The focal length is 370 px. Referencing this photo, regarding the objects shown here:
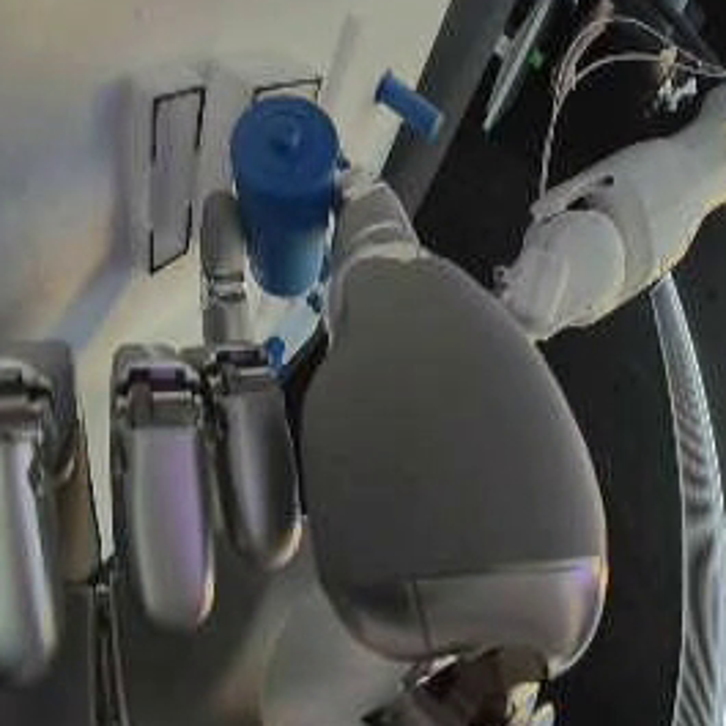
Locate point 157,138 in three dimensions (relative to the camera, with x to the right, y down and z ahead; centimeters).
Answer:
(-5.5, -4.9, 8.2)

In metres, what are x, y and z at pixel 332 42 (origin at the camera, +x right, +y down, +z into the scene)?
(-0.010, -0.117, 0.142)

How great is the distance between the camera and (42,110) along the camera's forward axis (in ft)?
0.185

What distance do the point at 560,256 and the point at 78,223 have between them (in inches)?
13.89

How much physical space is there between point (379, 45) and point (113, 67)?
160mm

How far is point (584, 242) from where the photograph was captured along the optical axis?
30.3 centimetres

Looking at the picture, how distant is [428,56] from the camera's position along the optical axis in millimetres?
260

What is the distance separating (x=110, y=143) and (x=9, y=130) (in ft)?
0.103

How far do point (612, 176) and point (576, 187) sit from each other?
1.62 inches

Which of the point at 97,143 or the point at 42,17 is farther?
the point at 97,143

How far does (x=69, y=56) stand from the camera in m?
0.055

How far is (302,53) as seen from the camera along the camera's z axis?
0.427 feet

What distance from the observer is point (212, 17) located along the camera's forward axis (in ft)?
0.276

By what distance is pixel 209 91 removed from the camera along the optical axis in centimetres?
8.8

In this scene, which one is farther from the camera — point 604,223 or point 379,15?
point 604,223

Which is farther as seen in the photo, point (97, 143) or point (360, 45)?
point (360, 45)

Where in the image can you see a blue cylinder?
(283,193)

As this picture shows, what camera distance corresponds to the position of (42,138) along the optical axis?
0.060 m
